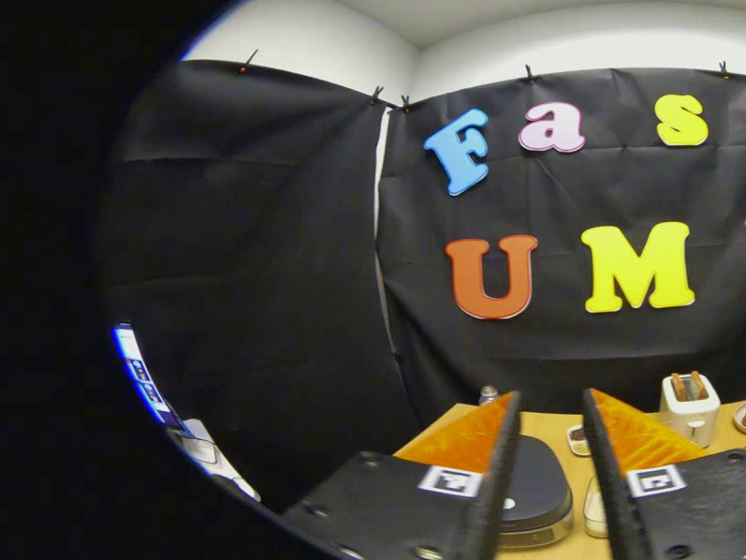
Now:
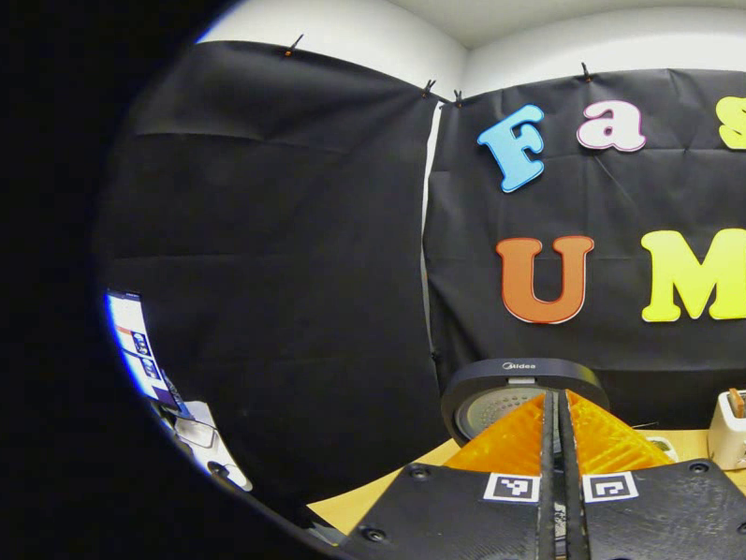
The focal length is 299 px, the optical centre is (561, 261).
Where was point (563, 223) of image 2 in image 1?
[508, 223]
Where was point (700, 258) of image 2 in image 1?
[638, 251]
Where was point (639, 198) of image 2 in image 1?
[579, 196]
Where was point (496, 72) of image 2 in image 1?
[445, 74]
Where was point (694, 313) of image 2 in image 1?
[635, 302]
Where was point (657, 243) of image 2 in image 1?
[597, 238]
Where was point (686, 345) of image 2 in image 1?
[629, 333]
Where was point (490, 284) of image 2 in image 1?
[442, 284]
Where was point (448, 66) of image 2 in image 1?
[398, 70]
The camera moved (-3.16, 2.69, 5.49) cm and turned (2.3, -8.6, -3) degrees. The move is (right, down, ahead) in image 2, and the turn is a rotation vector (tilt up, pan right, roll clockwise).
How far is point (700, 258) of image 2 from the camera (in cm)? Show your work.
In image 1: (638, 251)
Lens distortion: too large to triangulate
Estimated depth: about 75.8 cm
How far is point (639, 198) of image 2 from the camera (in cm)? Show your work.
In image 1: (579, 196)
Lens distortion: too large to triangulate
Estimated depth: about 83.8 cm
